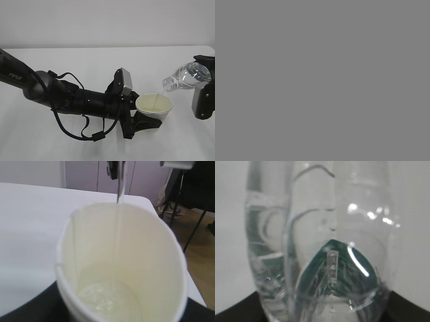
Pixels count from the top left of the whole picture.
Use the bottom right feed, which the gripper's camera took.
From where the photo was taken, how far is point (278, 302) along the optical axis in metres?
0.086

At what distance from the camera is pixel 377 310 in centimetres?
7.2

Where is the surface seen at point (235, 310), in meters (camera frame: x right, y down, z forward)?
(-0.035, 0.030, 0.066)

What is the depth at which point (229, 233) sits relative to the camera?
242mm

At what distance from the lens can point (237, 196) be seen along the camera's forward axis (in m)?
0.250

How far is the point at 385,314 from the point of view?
6.3cm

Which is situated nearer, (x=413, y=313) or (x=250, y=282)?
(x=413, y=313)

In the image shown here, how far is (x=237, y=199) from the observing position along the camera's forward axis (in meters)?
0.252

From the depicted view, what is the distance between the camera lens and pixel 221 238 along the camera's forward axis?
0.230 m

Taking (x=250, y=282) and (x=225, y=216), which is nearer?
(x=225, y=216)

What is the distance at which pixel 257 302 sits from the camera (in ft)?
0.237

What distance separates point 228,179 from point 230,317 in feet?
0.741

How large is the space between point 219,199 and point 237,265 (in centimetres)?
10.6

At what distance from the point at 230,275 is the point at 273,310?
212mm

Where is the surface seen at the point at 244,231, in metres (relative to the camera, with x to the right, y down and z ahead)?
(-0.127, -0.006, 0.266)

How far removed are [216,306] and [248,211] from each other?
146 mm

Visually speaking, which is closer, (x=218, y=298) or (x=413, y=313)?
(x=413, y=313)
